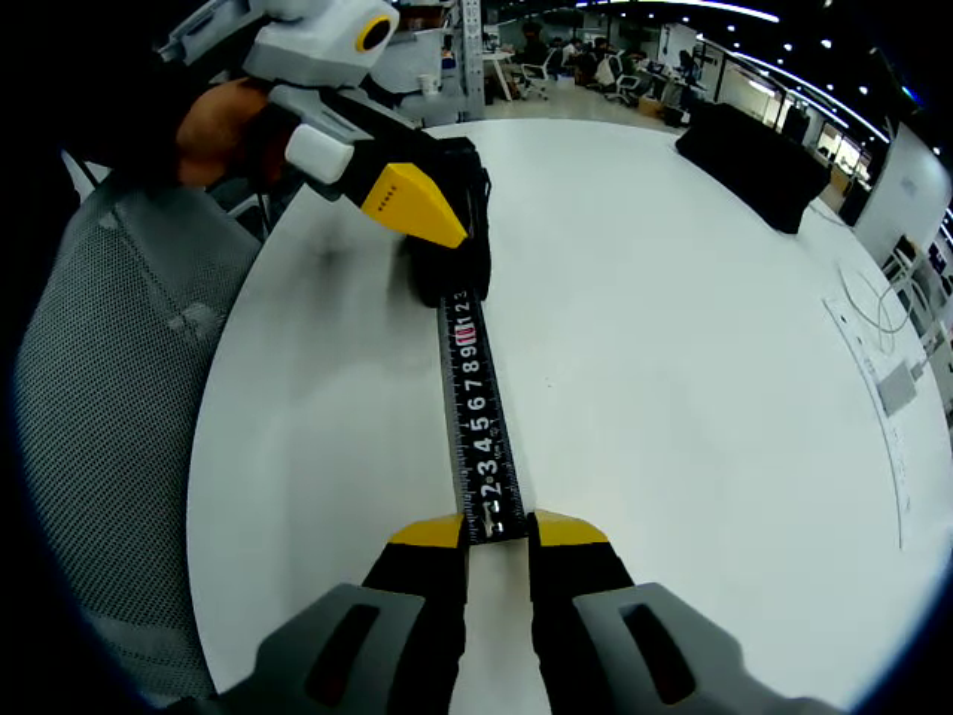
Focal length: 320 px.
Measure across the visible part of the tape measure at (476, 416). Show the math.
True size ~ 2.4 cm
Edge pixels: (448, 423), (502, 411)
Size in pixels = sqrt((502 - 448)**2 + (423 - 411)**2) = 55 px
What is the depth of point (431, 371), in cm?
16.2
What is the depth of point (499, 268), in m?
0.199
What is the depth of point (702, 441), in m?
0.132
